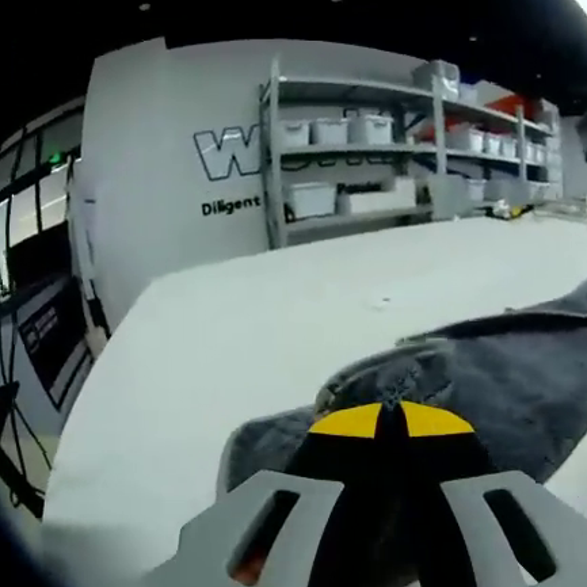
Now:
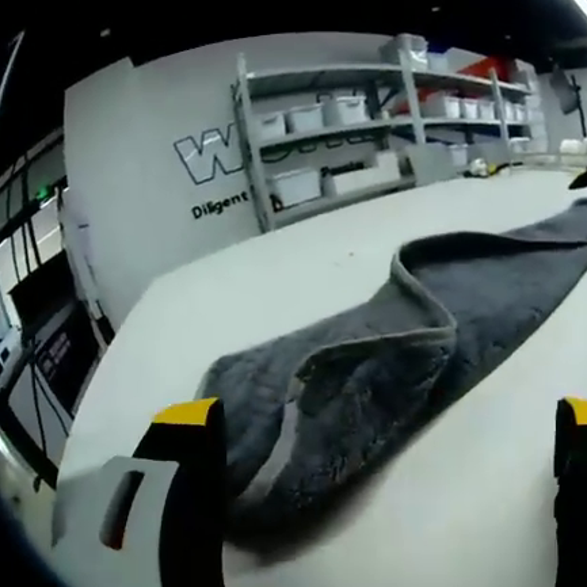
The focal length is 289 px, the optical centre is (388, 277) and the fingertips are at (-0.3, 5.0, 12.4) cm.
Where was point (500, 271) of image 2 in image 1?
[558, 350]
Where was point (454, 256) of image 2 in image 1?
[513, 328]
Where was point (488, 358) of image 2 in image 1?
[563, 453]
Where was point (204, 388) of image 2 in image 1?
[229, 462]
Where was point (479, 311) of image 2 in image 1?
[546, 398]
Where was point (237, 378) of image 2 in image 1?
[274, 454]
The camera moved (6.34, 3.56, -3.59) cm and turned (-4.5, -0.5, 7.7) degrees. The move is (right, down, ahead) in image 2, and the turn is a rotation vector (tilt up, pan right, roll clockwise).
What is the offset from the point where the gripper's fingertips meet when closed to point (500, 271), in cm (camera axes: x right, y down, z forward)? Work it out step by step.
Same point in image 1: (558, 350)
Lens distortion: too large to triangulate
Depth ≈ 29.8 cm
Right of the camera ≈ 12.3 cm
Down from the camera ≈ -0.7 cm
From the fingertips = (right, down, depth) − fingertips = (12.3, -0.7, 29.8) − (-0.3, 5.0, 12.4) = (12.6, -5.7, 17.4) cm
Would closing now pinch that exact spot? no
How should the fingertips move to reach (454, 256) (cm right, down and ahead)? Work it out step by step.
Same point in image 1: (513, 328)
Lens distortion: too large to triangulate
Depth ≈ 33.2 cm
Right of the camera ≈ 7.8 cm
Down from the camera ≈ -2.5 cm
From the fingertips = (right, down, depth) − fingertips = (7.8, -2.5, 33.2) − (-0.3, 5.0, 12.4) = (8.1, -7.5, 20.8) cm
Would closing now pinch that exact spot? no
